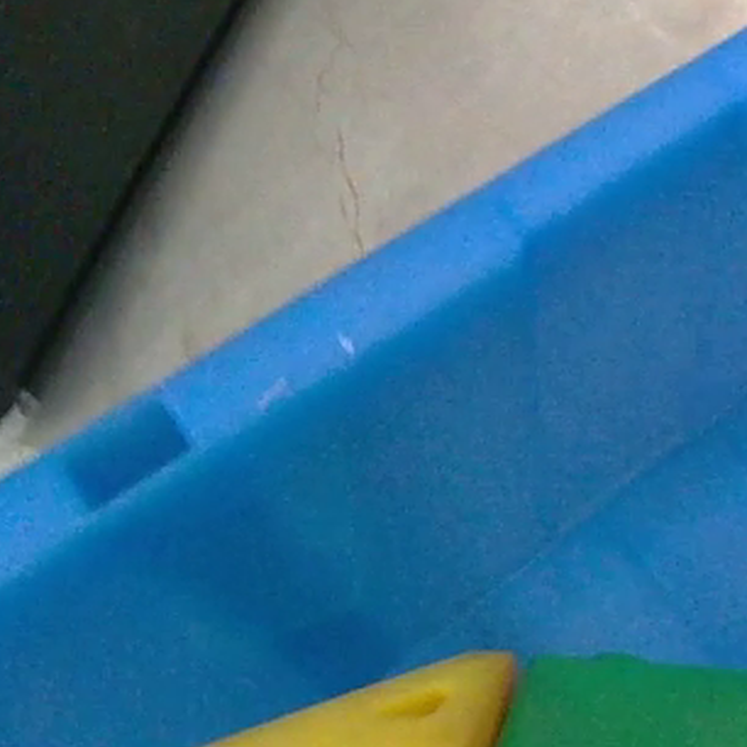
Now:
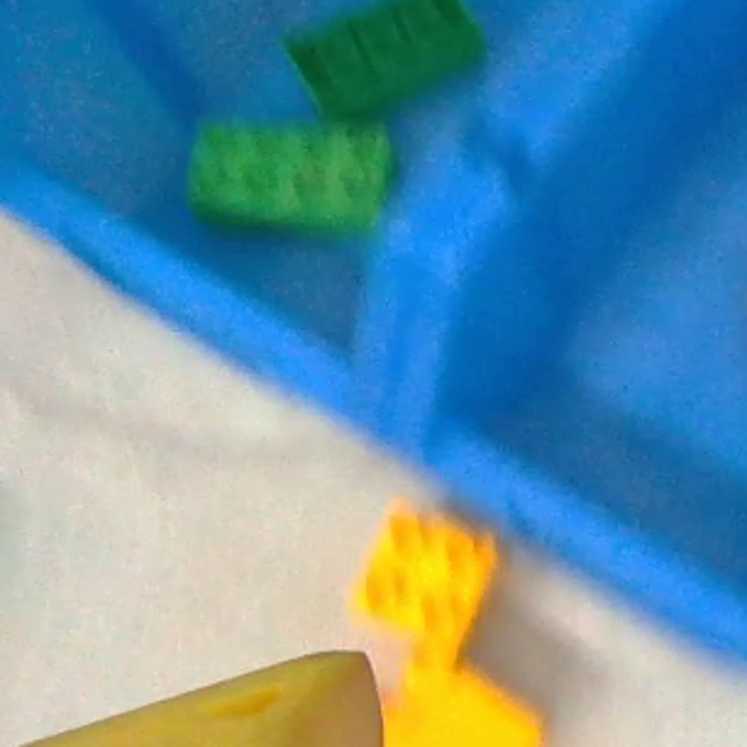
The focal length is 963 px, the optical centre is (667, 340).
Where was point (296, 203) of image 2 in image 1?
out of view
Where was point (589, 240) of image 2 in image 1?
out of view
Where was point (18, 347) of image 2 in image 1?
out of view
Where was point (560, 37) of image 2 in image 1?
out of view
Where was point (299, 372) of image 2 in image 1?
out of view
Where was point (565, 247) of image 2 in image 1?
out of view
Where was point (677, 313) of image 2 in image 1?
out of view
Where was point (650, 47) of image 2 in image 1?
out of view
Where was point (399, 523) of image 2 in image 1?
out of view
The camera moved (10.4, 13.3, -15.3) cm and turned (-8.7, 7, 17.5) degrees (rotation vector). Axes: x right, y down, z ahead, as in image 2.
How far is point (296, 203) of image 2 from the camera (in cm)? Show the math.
In image 1: out of view, so can't triangulate
Depth ≈ 31.7 cm
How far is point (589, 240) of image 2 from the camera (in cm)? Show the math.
In image 1: out of view, so can't triangulate
Depth ≈ 29.1 cm
